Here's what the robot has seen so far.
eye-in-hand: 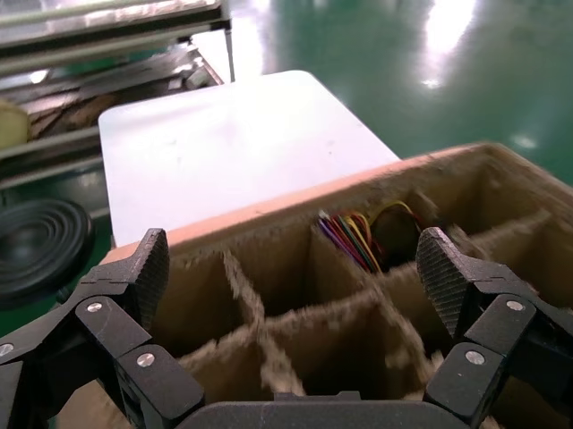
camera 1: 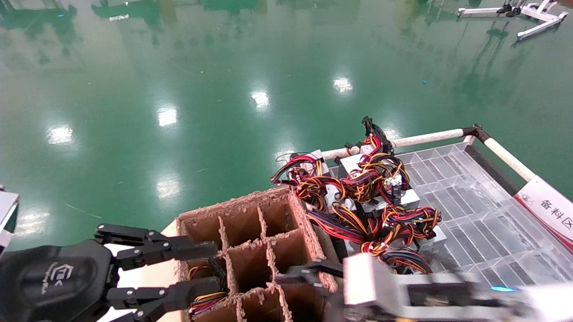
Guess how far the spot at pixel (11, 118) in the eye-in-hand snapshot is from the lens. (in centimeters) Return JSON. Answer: {"result_cm": 124.5}
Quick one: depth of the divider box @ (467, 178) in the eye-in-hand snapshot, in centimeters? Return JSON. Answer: {"result_cm": 36.2}
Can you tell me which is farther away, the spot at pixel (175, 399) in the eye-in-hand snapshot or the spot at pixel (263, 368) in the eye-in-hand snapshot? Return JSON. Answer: {"result": "spot at pixel (263, 368) in the eye-in-hand snapshot"}
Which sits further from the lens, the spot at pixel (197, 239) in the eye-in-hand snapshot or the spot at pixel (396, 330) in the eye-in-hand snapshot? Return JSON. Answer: {"result": "spot at pixel (197, 239) in the eye-in-hand snapshot"}
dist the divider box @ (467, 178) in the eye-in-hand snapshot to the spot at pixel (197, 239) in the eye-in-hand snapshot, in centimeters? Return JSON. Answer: {"result_cm": 24.6}
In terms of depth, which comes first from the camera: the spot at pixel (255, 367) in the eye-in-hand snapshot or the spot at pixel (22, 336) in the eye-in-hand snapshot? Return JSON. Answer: {"result": "spot at pixel (22, 336) in the eye-in-hand snapshot"}
